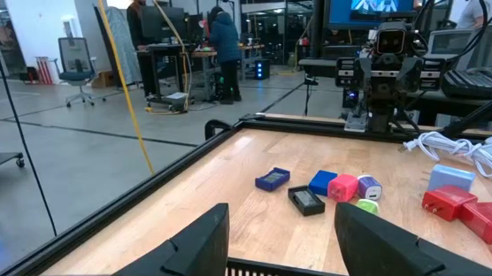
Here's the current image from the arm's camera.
what's the forward distance to the light blue block seen at (448, 176) from the fingertips along the tool axis
(Unit: m) Leave out the unit.
0.305
How far off is the red block seen at (343, 185) from the hand's fingertips in m? Leave out the unit.
0.357
What's the sideways correction so the jaws line up with the plug seen at (443, 202) in m? Leave out the unit. Count right as positive.
+0.258
